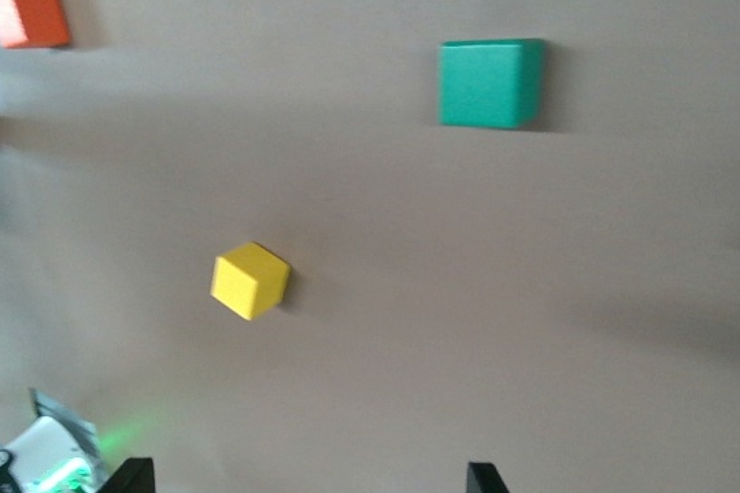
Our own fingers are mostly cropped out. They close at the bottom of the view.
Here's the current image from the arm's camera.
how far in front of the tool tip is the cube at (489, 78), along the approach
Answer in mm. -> 163 millimetres
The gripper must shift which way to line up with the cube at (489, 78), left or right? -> right
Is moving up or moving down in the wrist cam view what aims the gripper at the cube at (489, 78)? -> up
